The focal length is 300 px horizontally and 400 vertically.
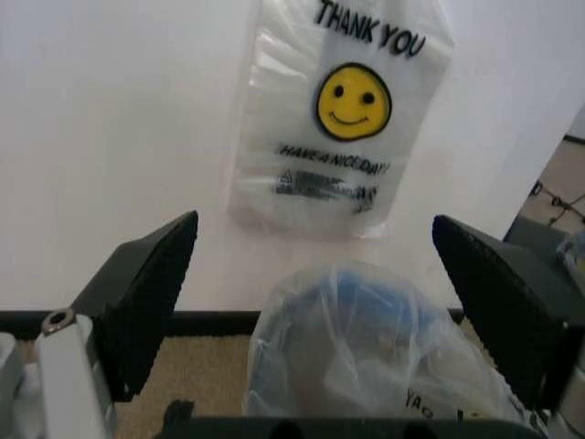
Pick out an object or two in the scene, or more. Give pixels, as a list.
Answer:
- bag (366, 358)

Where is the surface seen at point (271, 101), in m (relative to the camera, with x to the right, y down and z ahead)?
(-0.024, -0.124, 0.414)

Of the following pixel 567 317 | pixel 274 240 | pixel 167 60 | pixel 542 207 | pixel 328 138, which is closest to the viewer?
pixel 567 317

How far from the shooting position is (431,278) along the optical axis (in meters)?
0.728

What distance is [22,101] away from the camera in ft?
1.221

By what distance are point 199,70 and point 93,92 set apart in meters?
0.137

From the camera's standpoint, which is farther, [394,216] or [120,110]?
[394,216]

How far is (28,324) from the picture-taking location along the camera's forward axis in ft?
1.689

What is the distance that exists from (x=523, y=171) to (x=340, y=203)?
1.431 ft

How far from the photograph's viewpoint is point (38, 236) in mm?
453

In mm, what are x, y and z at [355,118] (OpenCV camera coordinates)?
(104, -121, 470)

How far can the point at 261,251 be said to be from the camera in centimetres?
56.4

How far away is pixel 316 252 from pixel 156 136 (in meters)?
0.329

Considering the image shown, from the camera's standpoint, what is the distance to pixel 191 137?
1.442ft

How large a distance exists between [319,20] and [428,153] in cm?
29.8

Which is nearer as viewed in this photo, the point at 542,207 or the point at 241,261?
the point at 241,261

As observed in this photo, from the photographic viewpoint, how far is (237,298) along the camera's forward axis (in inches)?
23.75

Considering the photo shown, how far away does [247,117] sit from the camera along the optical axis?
419 millimetres
